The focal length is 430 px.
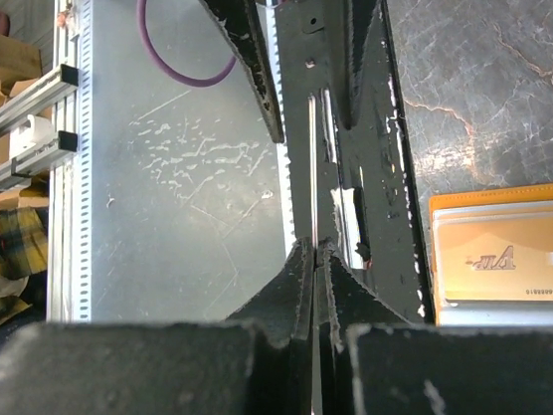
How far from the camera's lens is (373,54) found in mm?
370

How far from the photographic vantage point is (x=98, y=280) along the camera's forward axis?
0.60 m

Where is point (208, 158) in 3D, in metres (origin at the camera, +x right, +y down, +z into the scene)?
(-0.074, -0.055, 0.488)

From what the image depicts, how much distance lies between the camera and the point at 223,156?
474 mm

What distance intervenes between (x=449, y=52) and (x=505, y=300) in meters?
0.19

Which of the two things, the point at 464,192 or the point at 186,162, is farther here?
the point at 186,162

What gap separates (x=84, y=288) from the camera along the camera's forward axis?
623mm

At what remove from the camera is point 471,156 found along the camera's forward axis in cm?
30.8

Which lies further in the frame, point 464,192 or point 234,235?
point 234,235

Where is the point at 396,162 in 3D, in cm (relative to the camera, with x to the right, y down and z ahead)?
(10.0, -3.7, 34.7)

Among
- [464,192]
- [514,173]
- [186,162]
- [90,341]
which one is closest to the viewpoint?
[90,341]

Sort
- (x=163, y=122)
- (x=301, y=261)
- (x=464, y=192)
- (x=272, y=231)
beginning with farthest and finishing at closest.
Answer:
(x=163, y=122) → (x=272, y=231) → (x=464, y=192) → (x=301, y=261)

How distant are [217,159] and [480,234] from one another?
291mm

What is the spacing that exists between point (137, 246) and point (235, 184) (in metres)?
0.18

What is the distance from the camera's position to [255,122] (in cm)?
44.9

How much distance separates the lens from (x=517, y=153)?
0.946 ft

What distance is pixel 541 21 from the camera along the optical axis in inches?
11.21

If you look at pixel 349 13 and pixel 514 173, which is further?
pixel 514 173

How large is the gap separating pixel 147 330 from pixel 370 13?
123 millimetres

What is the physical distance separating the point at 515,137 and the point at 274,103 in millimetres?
222

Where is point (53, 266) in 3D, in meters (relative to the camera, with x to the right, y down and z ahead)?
(-0.333, 0.088, 0.683)

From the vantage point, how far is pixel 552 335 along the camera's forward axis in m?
0.03

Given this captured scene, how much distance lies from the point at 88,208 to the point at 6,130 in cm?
32.3
